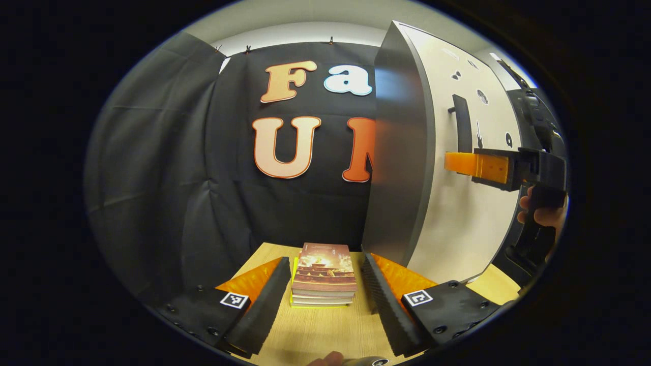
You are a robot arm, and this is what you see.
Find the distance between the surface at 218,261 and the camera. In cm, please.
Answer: 67.1cm.
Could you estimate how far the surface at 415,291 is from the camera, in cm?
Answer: 7.1cm.
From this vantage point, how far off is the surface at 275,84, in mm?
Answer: 668mm.
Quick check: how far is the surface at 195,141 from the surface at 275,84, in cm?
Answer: 52.2cm.
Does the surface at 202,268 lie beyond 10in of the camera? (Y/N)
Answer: Y.
